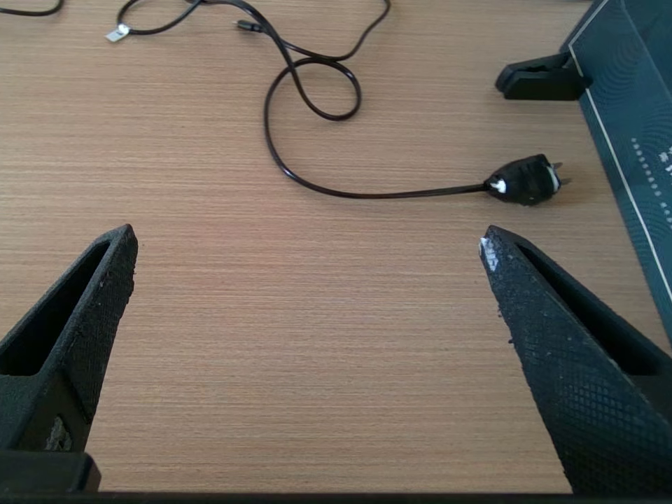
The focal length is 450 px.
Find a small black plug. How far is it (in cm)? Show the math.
Location: (526, 183)
Endpoints: (488, 192), (557, 174)
Apparent span = sqrt((557 - 488)**2 + (192 - 174)**2) = 71 px
Actual span ~ 4.3 cm
Distance = focal length * actual span / apparent span = 450 * 4.3 / 71 = 27.3 cm
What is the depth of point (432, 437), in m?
0.230
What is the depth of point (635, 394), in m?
0.068
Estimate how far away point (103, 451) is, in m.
0.221
